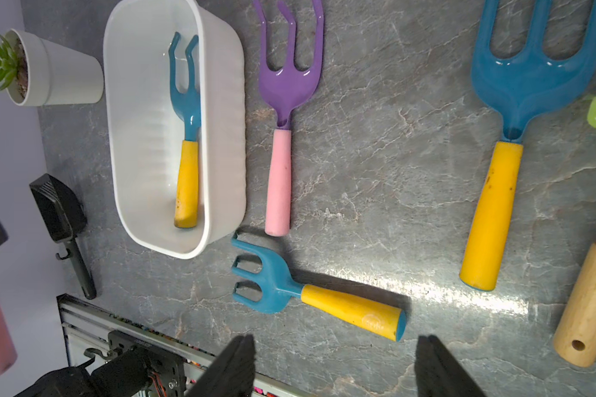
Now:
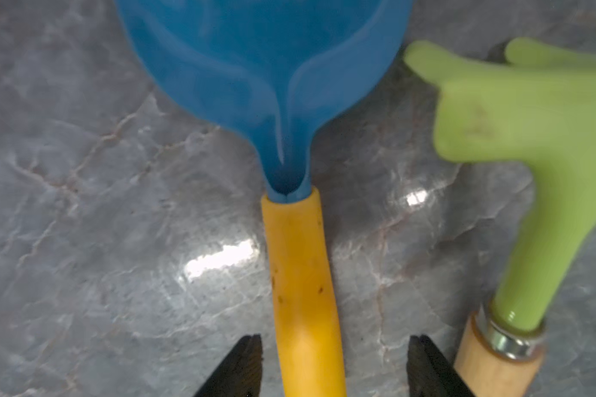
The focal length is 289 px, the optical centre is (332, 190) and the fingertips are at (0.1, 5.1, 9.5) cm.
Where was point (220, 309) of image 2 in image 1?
[444, 201]
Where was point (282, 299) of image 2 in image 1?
[491, 186]
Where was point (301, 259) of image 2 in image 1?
[508, 169]
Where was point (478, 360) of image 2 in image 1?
[593, 257]
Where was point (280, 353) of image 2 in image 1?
[478, 216]
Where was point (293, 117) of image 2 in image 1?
[522, 111]
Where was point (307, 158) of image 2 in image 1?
[524, 128]
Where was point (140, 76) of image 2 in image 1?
[462, 89]
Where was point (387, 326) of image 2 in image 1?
[534, 248]
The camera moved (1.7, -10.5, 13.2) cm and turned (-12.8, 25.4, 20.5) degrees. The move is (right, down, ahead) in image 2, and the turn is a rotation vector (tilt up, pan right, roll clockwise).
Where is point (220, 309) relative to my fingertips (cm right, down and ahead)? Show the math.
In image 1: (444, 201)
Lens distortion: small
Corrected for the turn = (444, 201) rotated by (12.8, -25.4, -20.5) degrees = (299, 121)
Disparity in y = 121 - 309 = -188 px
Pixels from centre = 121 - 190 = -69 px
Depth = (focal length * move down - pixels from centre * move ahead) / disparity = (289 * (-10.5) - (-69) * 13.2) / (-188) = (-3034.5 - (-910.8)) / (-188) = -2123.7 / (-188) = 11.3 cm
Right of the camera: about -4.4 cm
Down from the camera: about 4.3 cm
From the fingertips = (right, down, depth) - fingertips = (-4.4, 4.3, 11.3) - (0.1, 5.1, 9.5) = (-4.5, -0.8, 1.8) cm
Would the fingertips close on that exact spot? no
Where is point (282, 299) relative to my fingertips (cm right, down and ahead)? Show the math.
In image 1: (491, 186)
Lens distortion: small
Corrected for the turn = (491, 186) rotated by (12.8, -25.4, -20.5) degrees = (333, 95)
Disparity in y = 95 - 299 = -204 px
Pixels from centre = 95 - 190 = -95 px
Depth = (focal length * move down - pixels from centre * move ahead) / disparity = (289 * (-10.5) - (-95) * 13.2) / (-204) = (-3034.5 - (-1254)) / (-204) = -1780.5 / (-204) = 8.7 cm
Right of the camera: about -1.5 cm
Down from the camera: about 3.1 cm
From the fingertips = (right, down, depth) - fingertips = (-1.5, 3.1, 8.7) - (0.1, 5.1, 9.5) = (-1.6, -2.0, -0.8) cm
Would the fingertips close on that exact spot? no
